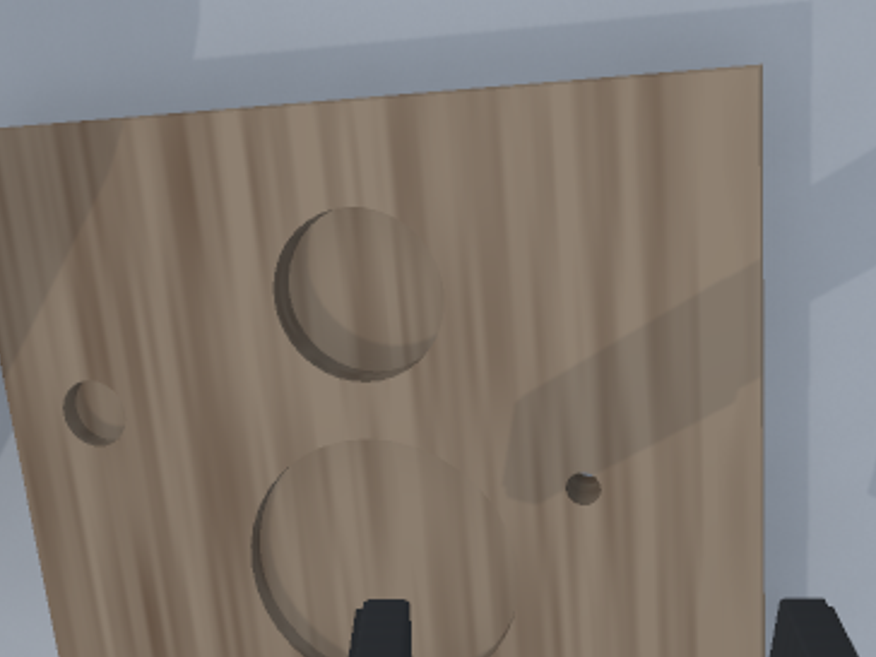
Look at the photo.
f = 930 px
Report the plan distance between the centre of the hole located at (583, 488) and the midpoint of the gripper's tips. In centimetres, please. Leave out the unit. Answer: 1.5
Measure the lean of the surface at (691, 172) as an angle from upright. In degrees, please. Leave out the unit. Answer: 90
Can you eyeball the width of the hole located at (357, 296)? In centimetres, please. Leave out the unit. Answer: 3.0
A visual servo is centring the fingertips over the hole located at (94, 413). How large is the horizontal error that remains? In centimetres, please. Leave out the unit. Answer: 9.6
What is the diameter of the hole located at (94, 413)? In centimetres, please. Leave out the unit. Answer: 1.3
